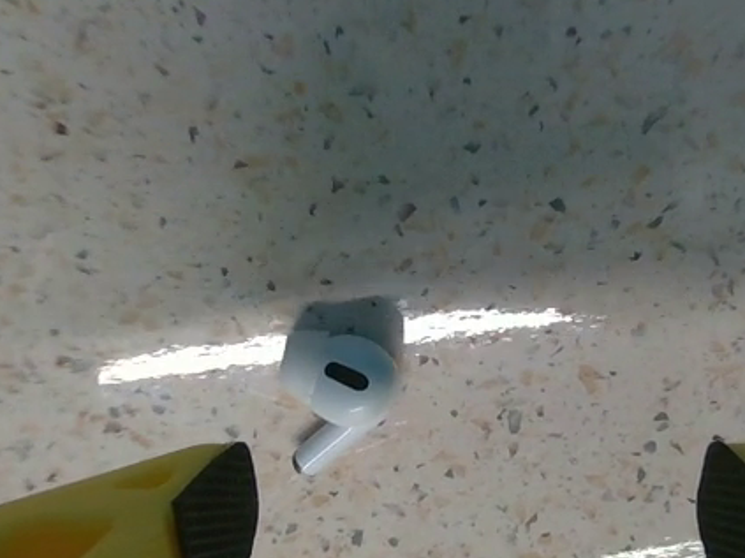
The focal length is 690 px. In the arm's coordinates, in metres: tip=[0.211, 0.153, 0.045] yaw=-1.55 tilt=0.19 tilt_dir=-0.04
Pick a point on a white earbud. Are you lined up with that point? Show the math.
White earbud: pixel (342, 384)
Going straight down, the gripper lands at: (472, 360)
Gap right in the picture ≈ -0.022 m
Gap up in the picture ≈ 0.003 m
Picture right, in the arm's axes = (cos(yaw), sin(yaw)) = (cos(-1.55), sin(-1.55)) = (0.021, -1.000)
Picture up, in the arm's axes = (-sin(yaw), cos(yaw)) = (1.000, 0.021)
Move = gap right × picture right + gap up × picture up = -0.022 × (0.021, -1.000) + 0.003 × (1.000, 0.021) = (0.003, 0.022) m
New position = tip + move = (0.211, 0.153) + (0.003, 0.022) = (0.214, 0.175) m
Distance to move = √(0.003² + 0.022²) = 0.022 m
Lined up (within 0.02 m)? 0.022 ≥ 0.02, so no
